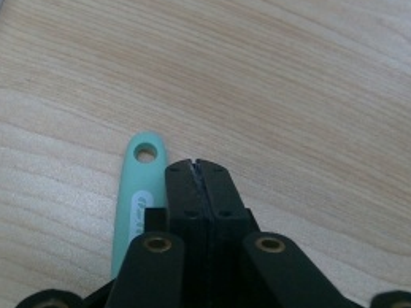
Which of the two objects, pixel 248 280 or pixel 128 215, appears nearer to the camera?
pixel 248 280

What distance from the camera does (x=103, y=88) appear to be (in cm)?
13.2

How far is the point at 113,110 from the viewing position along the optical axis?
0.423ft

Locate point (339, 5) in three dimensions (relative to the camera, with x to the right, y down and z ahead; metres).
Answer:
(0.059, -0.066, 0.164)

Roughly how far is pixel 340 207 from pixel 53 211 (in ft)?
0.329

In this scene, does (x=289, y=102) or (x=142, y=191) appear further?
(x=289, y=102)

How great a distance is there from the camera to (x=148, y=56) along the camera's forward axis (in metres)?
0.140

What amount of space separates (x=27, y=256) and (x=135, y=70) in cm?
8.0

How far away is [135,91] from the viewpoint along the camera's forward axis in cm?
13.3

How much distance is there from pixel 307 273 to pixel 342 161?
0.080m

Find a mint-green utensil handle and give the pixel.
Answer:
(135,207)

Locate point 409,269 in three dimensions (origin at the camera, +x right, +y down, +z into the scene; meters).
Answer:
(0.068, 0.039, 0.123)

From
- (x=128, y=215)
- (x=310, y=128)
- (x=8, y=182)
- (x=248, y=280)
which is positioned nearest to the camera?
(x=248, y=280)

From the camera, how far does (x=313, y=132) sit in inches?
5.41

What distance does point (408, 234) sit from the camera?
0.127 meters

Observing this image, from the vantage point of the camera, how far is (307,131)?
5.40 inches

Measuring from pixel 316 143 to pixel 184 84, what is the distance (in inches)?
2.16

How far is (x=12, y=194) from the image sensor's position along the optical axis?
111 mm
